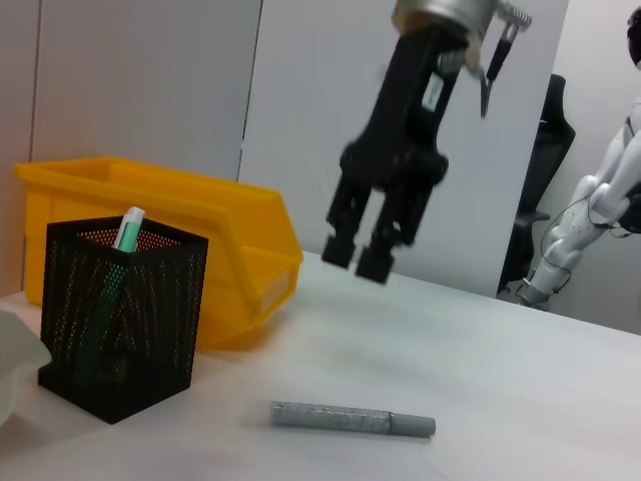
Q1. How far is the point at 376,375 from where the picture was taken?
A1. ~50.6 cm

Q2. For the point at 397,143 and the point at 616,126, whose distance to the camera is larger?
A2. the point at 616,126

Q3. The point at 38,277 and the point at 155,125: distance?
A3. ~24.2 cm

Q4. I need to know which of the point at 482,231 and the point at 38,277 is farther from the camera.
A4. the point at 482,231

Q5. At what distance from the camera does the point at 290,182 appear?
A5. ~89.3 cm

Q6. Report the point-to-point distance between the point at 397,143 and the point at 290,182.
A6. ~53.0 cm

